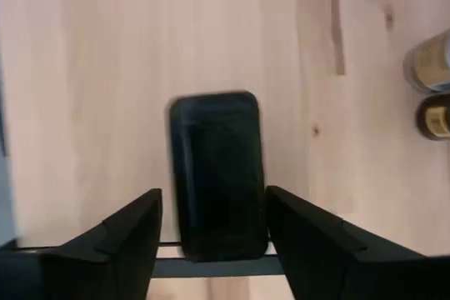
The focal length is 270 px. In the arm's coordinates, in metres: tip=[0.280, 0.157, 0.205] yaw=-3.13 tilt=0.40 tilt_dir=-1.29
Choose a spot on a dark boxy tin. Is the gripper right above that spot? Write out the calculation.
Dark boxy tin: pixel (216, 150)
Where the gripper would land: (217, 199)
Gap right in the image ≈ 0.000 m
Gap up in the image ≈ 0.019 m
Image right, in the arm's axes = (cos(yaw), sin(yaw)) = (cos(-3.13), sin(-3.13)) = (-1.000, -0.012)
Image up, in the arm's axes = (-sin(yaw), cos(yaw)) = (0.012, -1.000)
Move = gap right × image right + gap up × image up = 0.000 × (-1.000, -0.012) + 0.019 × (0.012, -1.000) = (0.000, -0.019) m
Target = tip + move = (0.280, 0.157) + (0.000, -0.019) = (0.280, 0.138) m
Length of the move = √(0.000² + (-0.019)²) = 0.019 m
Lined up (within 0.02 m)? 0.019 < 0.02, so yes
